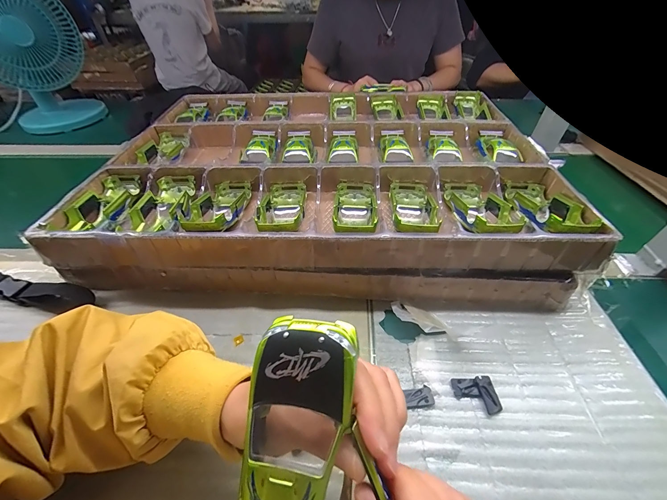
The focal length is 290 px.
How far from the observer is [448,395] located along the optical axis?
283 millimetres

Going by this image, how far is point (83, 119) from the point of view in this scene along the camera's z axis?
77.3 centimetres

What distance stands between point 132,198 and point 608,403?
0.604 m

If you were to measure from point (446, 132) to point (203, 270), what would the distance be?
17.66 inches

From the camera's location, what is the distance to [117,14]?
172.2 cm

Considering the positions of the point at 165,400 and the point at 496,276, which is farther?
the point at 496,276

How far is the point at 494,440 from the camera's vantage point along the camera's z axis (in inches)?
10.14

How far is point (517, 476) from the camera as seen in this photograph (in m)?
0.240

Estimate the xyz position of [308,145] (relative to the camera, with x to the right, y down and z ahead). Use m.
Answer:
(-0.043, -0.184, 0.501)

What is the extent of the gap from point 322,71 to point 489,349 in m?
0.986

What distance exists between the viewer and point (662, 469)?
23.7 centimetres

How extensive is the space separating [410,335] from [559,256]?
0.180 meters

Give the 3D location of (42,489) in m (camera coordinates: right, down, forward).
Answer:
(-0.206, 0.170, 0.203)

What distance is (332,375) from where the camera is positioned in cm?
13.5

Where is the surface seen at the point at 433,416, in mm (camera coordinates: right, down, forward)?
(94, 157, 270)

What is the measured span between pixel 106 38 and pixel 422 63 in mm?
2003

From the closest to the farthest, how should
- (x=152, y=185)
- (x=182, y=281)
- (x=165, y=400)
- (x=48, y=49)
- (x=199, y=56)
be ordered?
(x=165, y=400), (x=182, y=281), (x=152, y=185), (x=48, y=49), (x=199, y=56)

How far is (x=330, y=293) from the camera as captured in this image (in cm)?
35.9

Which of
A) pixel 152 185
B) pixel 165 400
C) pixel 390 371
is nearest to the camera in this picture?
pixel 390 371

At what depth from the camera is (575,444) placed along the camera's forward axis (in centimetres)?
25.2

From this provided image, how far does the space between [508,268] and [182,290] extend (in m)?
0.406

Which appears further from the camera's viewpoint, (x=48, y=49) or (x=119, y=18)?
(x=119, y=18)

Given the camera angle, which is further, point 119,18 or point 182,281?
point 119,18
